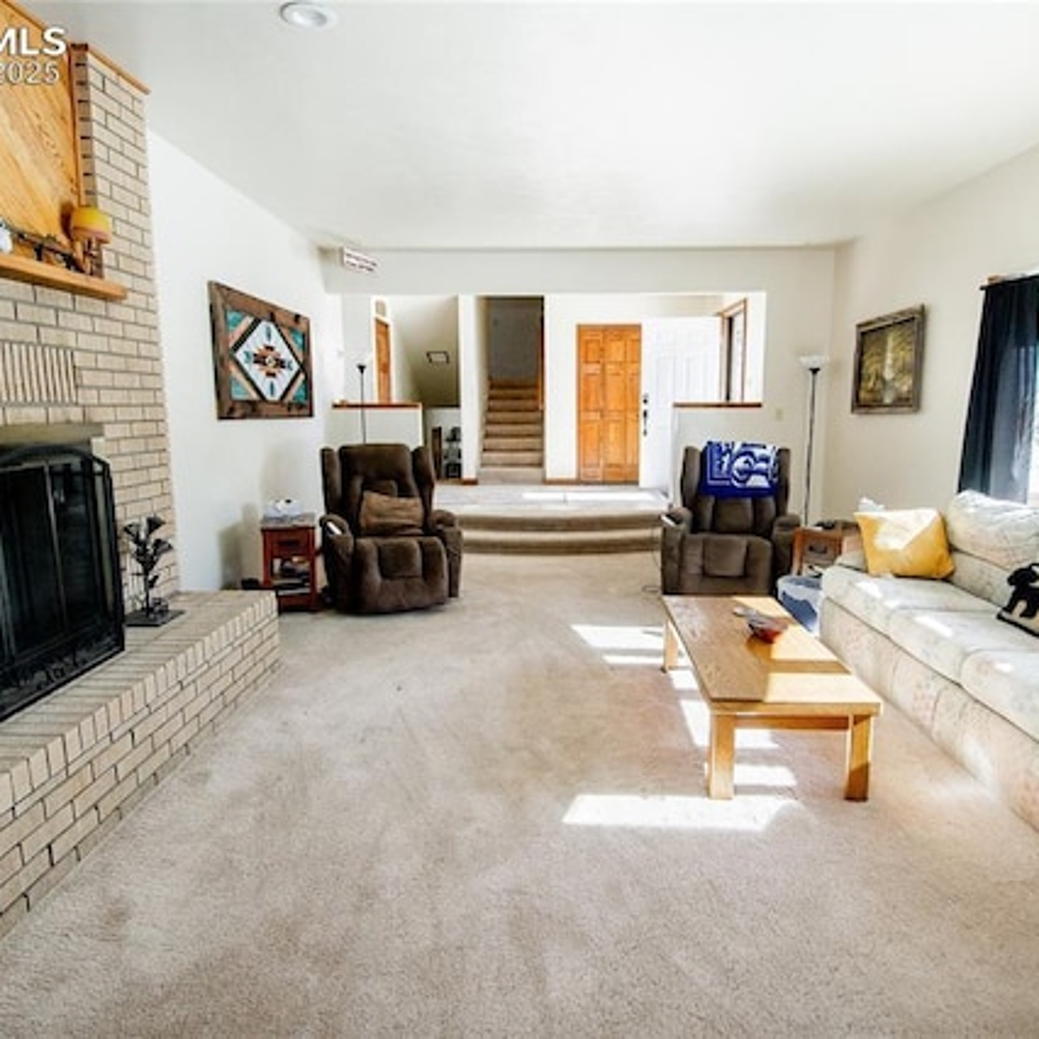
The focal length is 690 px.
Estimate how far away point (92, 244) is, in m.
2.575
